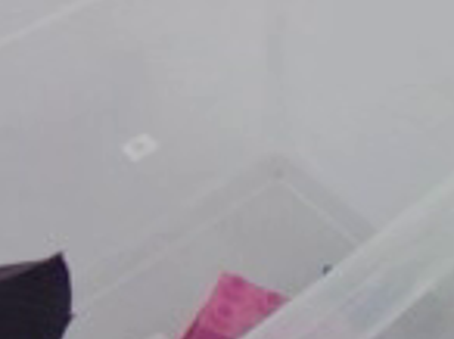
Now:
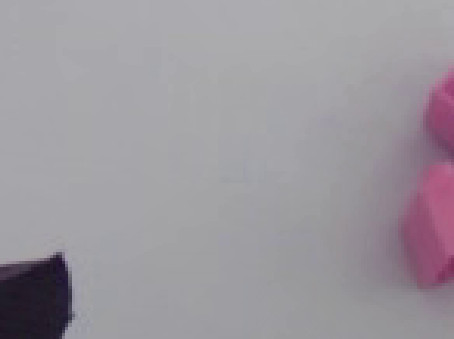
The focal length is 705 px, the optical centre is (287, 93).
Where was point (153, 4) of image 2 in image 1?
out of view
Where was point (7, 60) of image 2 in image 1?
out of view
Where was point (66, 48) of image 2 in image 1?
out of view
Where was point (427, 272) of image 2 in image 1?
out of view
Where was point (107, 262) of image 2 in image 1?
out of view
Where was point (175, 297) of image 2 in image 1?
out of view
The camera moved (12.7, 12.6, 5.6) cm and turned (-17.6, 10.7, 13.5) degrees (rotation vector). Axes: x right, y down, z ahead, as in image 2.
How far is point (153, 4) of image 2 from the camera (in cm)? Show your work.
Same point in image 1: out of view, so can't triangulate
Depth ≈ 22.5 cm
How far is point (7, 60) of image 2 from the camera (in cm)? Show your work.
Same point in image 1: out of view, so can't triangulate
Depth ≈ 21.4 cm
